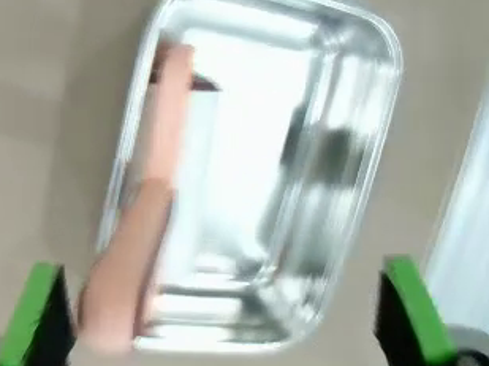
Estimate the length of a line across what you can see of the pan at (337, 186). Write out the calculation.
True span ≈ 12.9 cm
Edge pixels: (115, 137), (366, 203)
Apparent span = √((366 - 115)² + (203 - 137)²) = 260 px
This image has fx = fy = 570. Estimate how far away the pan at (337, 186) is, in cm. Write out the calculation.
Depth = focal length × true span / apparent span = 570 × 12.9 / 260 = 28.3 cm
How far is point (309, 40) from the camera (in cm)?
31.6
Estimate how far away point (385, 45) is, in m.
0.273
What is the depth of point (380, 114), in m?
0.278
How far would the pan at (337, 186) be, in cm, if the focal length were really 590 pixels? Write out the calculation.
Depth = focal length × true span / apparent span = 590 × 12.9 / 260 = 29.3 cm
